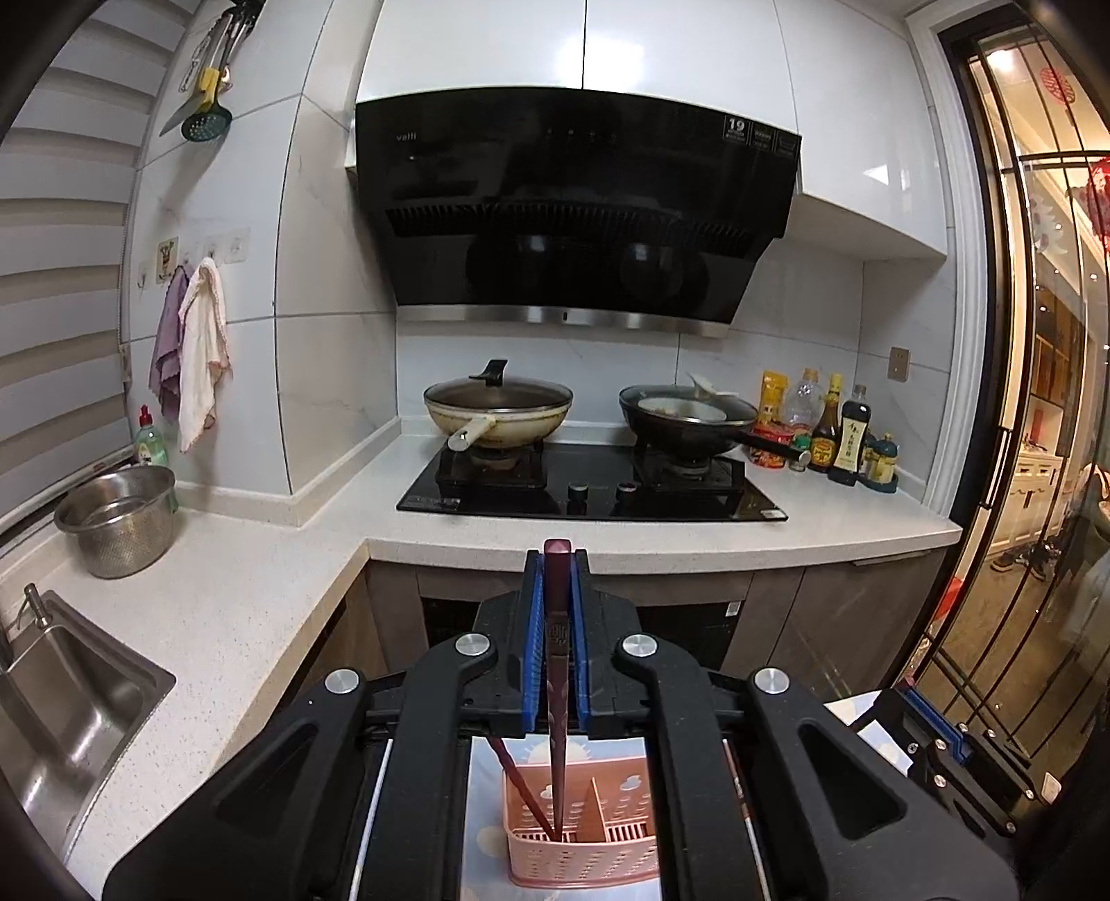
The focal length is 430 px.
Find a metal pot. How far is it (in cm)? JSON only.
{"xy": [487, 411], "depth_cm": 78.5}
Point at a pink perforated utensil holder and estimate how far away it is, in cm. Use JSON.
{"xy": [622, 808], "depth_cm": 25.3}
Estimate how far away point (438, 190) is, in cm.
70.3
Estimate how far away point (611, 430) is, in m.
1.19
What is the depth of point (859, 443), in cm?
90.8
